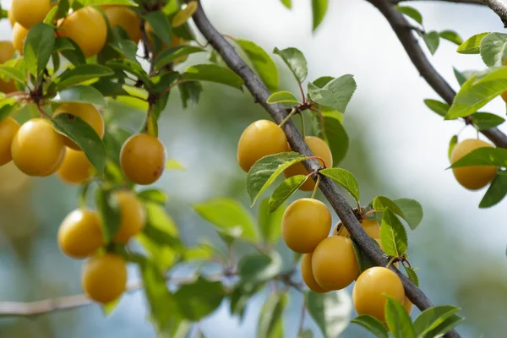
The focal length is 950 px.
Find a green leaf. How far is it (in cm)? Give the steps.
Location: (228, 218)
Edge pixels: (196, 204), (258, 234)
Apparent size = sqrt((258 - 196)^2 + (234 - 204)^2) = 69 px
True size ≈ 4.5 cm
Depth = focal length * true size / apparent size = 950 * 4.5 / 69 = 62.0 cm
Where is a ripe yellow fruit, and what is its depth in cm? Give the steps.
Location: (37, 148)
Edge pixels: (33, 118), (42, 176)
Apparent size = sqrt((42 - 33)^2 + (176 - 118)^2) = 59 px
True size ≈ 2.6 cm
Depth = focal length * true size / apparent size = 950 * 2.6 / 59 = 41.9 cm
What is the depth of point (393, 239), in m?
0.379
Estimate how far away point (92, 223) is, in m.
0.538
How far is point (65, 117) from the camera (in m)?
0.434
